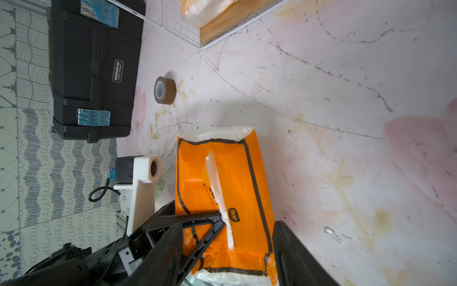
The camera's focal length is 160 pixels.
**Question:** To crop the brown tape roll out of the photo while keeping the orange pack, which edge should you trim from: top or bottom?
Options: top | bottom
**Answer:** top

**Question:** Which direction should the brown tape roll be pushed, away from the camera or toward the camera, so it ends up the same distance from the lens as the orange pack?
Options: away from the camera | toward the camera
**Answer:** toward the camera

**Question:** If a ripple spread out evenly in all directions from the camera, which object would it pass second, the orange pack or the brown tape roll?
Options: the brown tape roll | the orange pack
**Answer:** the brown tape roll

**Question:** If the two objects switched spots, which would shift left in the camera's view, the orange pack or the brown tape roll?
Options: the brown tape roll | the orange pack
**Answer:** the orange pack

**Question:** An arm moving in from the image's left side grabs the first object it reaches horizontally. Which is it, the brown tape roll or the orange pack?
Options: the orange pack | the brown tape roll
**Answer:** the brown tape roll

